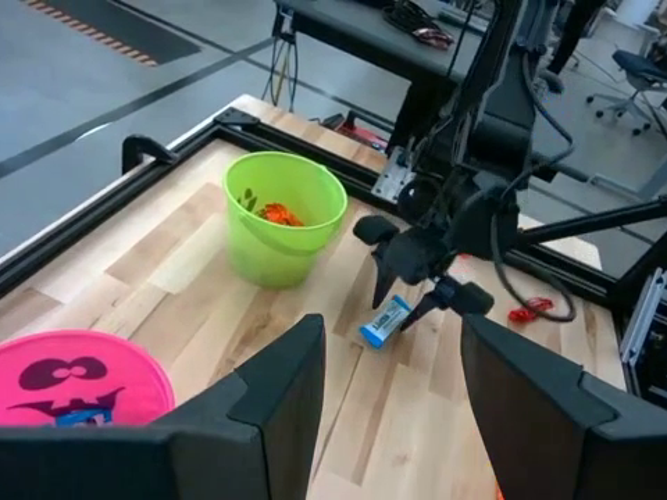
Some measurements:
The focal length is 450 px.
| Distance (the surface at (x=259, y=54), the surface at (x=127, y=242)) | 3.02 m |
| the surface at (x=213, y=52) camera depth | 3.06 m |
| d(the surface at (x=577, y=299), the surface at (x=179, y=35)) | 3.20 m |
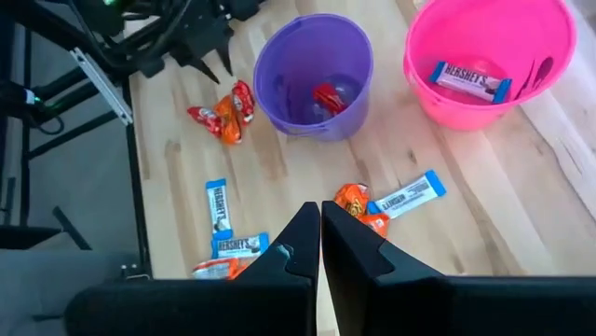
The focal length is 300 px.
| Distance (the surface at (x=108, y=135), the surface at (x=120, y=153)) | 0.18 m |
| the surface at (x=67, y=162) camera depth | 1.94 m |
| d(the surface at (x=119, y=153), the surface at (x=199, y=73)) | 1.51 m |
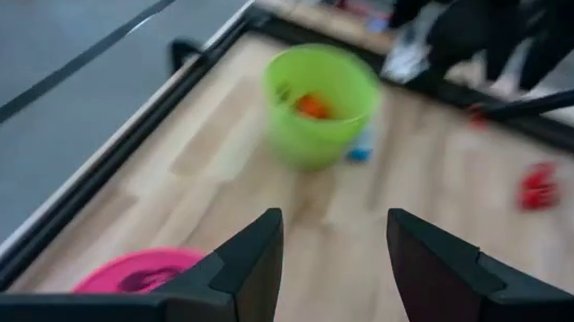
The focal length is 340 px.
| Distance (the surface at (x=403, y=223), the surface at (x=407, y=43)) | 0.69 m |
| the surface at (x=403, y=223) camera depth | 0.09 m |
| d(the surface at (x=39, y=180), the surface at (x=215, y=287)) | 1.61 m |
